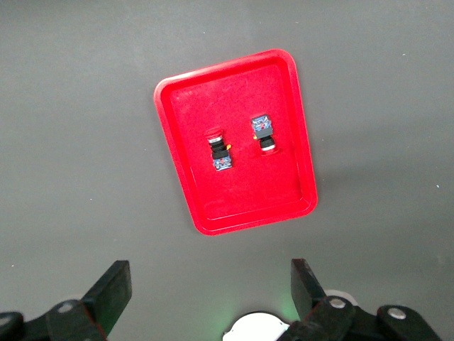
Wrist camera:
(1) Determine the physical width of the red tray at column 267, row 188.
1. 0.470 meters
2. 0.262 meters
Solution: 2.
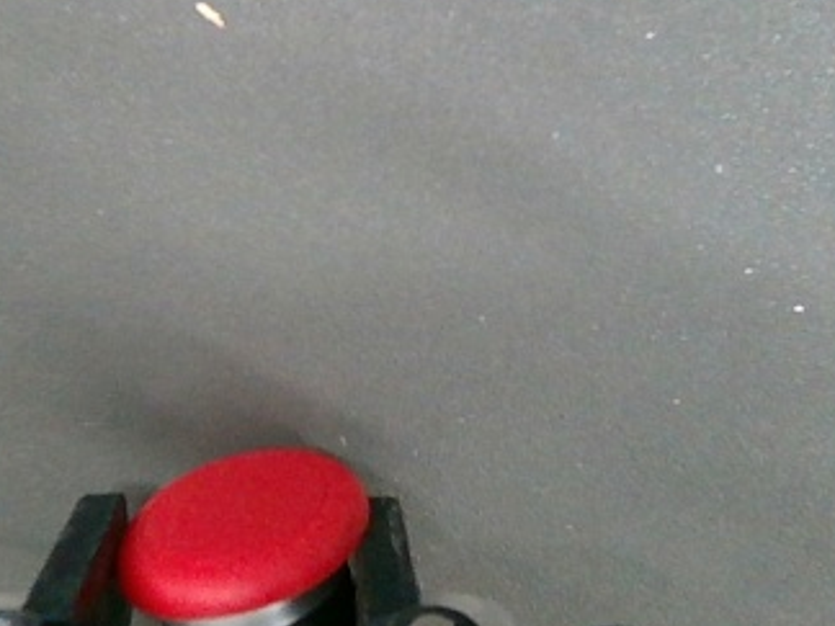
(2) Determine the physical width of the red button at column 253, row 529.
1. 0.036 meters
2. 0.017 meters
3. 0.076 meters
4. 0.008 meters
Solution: 1.
